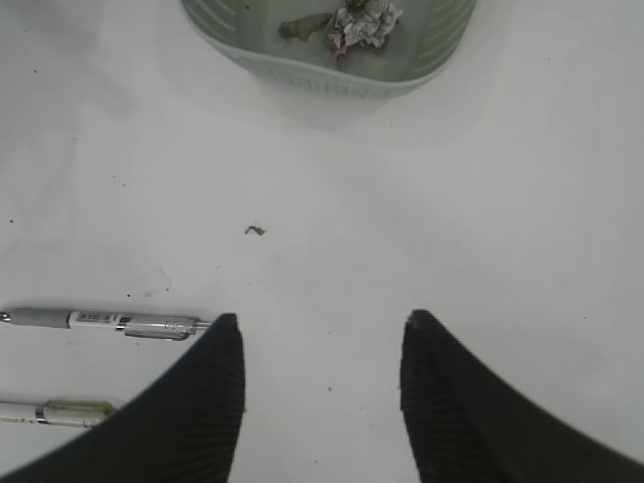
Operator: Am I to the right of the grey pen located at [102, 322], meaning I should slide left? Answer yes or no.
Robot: yes
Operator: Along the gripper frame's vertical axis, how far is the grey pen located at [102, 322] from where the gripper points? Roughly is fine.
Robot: 12 centimetres down
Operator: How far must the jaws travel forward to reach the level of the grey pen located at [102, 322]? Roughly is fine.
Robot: 18 centimetres
